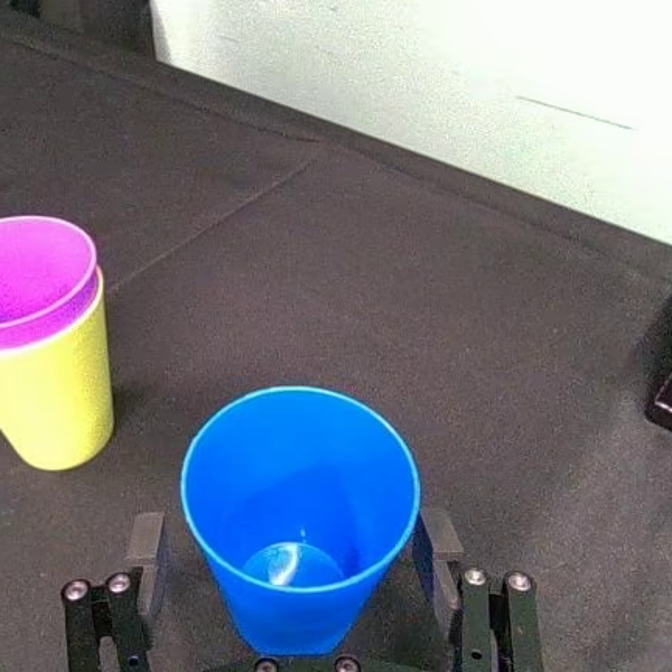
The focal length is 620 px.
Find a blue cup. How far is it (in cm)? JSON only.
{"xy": [299, 483], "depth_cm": 21.3}
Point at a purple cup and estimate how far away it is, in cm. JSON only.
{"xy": [5, 283], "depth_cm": 24.3}
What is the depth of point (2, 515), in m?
0.248
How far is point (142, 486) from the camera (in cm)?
25.8
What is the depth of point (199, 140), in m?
0.481
